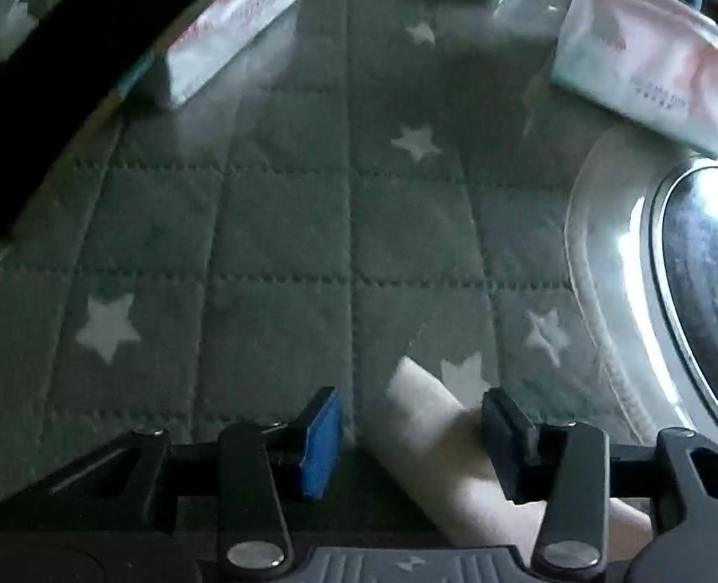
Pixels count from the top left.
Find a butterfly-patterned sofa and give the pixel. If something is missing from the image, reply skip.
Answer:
skip
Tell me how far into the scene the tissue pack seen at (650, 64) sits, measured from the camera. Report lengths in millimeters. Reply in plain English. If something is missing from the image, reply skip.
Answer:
Along the camera's viewing axis, the tissue pack seen at (650, 64) is 276 mm out.
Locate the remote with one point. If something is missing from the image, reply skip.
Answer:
skip
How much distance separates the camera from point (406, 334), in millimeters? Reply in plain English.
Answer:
The camera is separated from point (406, 334) by 206 mm.
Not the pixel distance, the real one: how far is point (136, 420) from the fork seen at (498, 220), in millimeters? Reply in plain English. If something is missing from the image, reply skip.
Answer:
skip
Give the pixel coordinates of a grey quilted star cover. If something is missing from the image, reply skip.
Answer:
(280, 210)
